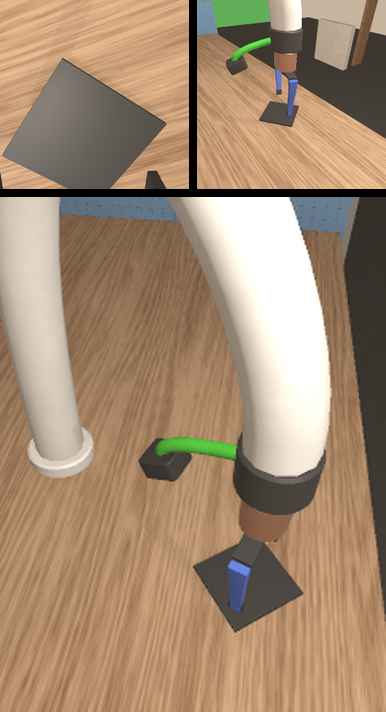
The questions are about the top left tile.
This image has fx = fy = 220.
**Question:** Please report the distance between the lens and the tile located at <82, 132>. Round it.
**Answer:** 17 centimetres

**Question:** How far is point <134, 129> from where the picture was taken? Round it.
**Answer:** 17 centimetres

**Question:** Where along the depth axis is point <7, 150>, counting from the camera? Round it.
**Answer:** 17 centimetres

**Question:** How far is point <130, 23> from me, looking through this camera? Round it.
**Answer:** 15 centimetres

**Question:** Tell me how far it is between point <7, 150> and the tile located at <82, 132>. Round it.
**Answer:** 6 centimetres

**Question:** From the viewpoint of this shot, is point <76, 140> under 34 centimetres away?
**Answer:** yes

